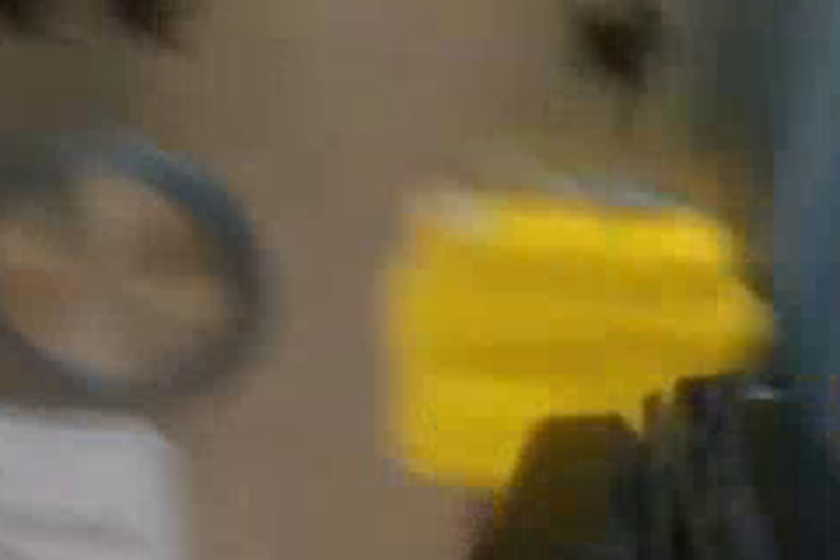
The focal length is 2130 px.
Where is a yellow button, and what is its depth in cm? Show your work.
Location: (554, 313)
Edge pixels: (383, 343), (764, 343)
Apparent span = 764 - 383 = 381 px
Actual span: about 2.2 cm
Distance = focal length * actual span / apparent span = 2130 * 2.2 / 381 = 12.3 cm
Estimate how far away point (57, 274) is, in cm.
13.0
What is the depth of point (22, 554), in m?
0.144
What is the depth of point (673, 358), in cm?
12.1
